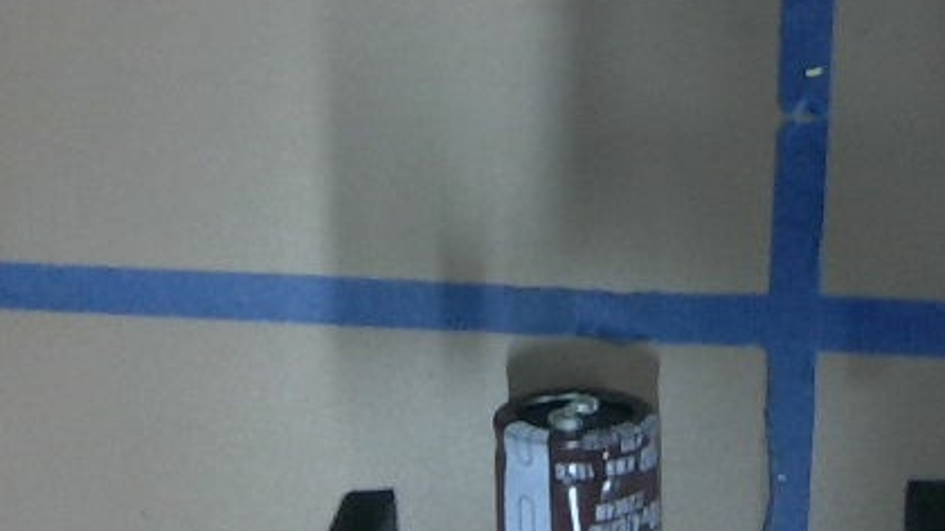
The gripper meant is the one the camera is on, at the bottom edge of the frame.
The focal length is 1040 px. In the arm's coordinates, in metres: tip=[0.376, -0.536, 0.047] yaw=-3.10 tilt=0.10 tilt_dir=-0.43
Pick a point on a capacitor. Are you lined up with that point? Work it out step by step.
Capacitor: pixel (581, 509)
Going straight down, the gripper lands at: (645, 472)
Offset right in the image ~ -0.011 m
Offset up in the image ~ -0.006 m
Image right, in the arm's axes = (cos(yaw), sin(yaw)) = (cos(-3.10), sin(-3.10)) = (-0.999, -0.042)
Image up, in the arm's axes = (-sin(yaw), cos(yaw)) = (0.042, -0.999)
Move = offset right * image right + offset up * image up = -0.011 * (-0.999, -0.042) + (-0.006) * (0.042, -0.999) = (0.011, 0.006) m
Goal = tip + move = (0.376, -0.536) + (0.011, 0.006) = (0.387, -0.530) m
Distance to move = sqrt(0.011**2 + 0.006**2) = 0.013 m
Lined up (within 0.02 m)? 0.013 < 0.02, so yes
